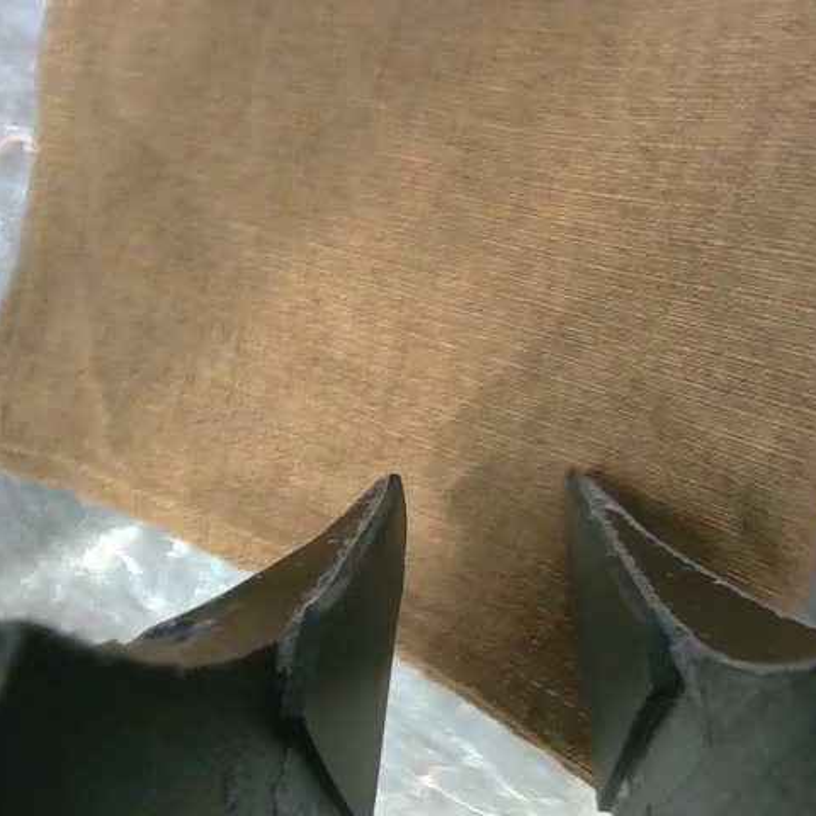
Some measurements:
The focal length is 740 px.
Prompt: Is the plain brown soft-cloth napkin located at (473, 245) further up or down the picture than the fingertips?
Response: The plain brown soft-cloth napkin located at (473, 245) is further up in the picture.

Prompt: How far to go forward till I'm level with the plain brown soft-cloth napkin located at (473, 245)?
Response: Still 47 mm.

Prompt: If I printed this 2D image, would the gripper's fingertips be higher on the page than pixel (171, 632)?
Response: Yes.

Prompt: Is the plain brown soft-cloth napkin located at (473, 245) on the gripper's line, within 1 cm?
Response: No.

